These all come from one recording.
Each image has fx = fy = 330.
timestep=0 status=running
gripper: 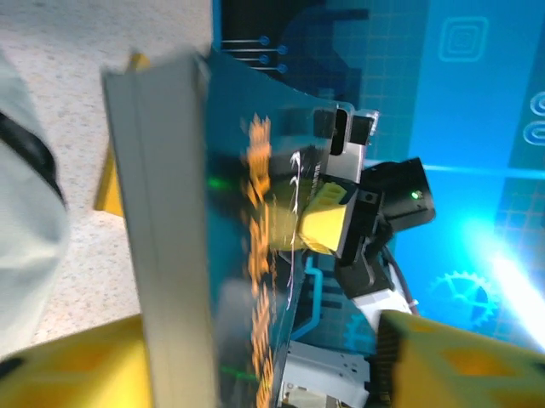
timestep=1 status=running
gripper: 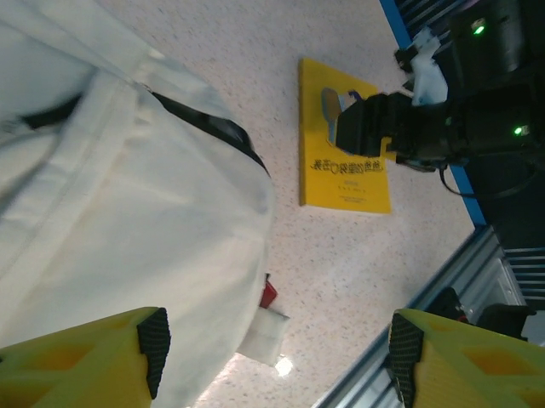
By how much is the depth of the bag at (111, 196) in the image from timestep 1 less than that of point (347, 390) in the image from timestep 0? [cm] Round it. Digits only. 23
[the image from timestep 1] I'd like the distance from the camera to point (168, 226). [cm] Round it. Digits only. 27
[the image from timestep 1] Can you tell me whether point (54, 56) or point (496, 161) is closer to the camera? point (54, 56)
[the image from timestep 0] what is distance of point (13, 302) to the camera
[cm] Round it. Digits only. 23
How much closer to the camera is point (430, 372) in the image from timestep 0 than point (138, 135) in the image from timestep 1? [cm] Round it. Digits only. 21
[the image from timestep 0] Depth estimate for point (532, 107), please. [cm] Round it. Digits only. 62
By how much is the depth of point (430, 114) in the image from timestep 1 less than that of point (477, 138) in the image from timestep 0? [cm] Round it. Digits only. 34
